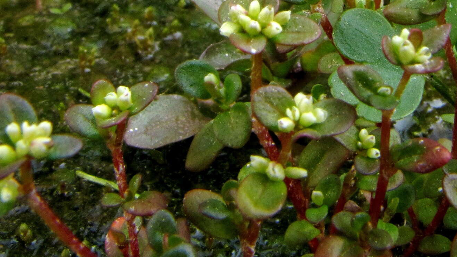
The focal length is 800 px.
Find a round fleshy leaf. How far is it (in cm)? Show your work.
Location: (164, 122)
Edge pixels: (124, 137), (198, 110)
Apparent size = √((198 - 124)² + (137 - 110)²) = 79 px
Physical size ≈ 1.0 cm
Depth = focal length × physical size / apparent size = 800 × 1.0 / 79 = 10.1 cm
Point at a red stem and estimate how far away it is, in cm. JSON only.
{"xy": [122, 194], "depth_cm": 9.6}
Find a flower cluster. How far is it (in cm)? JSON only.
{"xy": [254, 20], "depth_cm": 9.2}
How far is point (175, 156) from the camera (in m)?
0.124
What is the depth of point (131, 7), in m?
0.158
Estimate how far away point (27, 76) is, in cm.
14.0
